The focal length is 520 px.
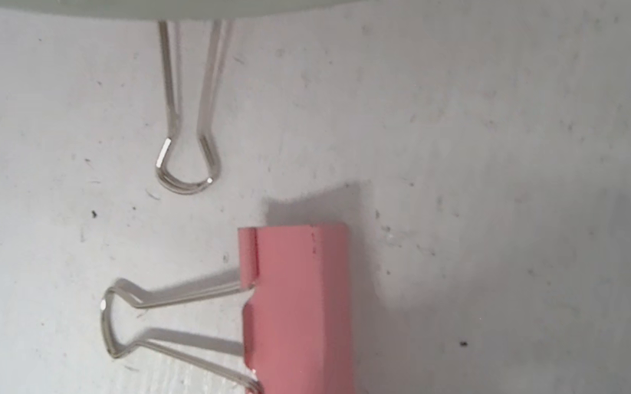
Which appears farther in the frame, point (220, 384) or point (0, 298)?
point (0, 298)

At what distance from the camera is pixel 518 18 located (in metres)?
0.118

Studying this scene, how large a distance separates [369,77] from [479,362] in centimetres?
6.4

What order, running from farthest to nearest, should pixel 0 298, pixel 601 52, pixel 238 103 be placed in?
pixel 0 298
pixel 238 103
pixel 601 52

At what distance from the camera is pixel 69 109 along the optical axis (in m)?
0.151

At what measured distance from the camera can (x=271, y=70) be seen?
0.433 ft

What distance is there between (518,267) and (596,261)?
14 millimetres

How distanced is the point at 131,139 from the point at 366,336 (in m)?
0.082

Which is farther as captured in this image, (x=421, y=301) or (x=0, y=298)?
(x=0, y=298)

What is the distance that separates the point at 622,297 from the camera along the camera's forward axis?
4.47 inches

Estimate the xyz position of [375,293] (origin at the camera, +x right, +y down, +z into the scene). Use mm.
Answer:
(13, 21, 126)

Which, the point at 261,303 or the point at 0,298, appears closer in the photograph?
the point at 261,303

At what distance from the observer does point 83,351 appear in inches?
5.85

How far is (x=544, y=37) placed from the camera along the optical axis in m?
0.117

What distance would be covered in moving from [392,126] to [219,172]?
4.6 cm

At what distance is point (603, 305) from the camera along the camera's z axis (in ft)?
0.375

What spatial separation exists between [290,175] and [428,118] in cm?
3.5

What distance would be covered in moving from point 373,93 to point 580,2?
4.4 centimetres

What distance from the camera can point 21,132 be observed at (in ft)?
0.513

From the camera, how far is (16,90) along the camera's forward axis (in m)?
0.157

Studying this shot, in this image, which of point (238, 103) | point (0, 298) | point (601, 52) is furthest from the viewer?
point (0, 298)

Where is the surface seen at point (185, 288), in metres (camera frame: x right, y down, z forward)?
(-0.036, 0.023, 0.139)

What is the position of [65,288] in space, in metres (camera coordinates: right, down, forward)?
(-0.078, 0.027, 0.150)
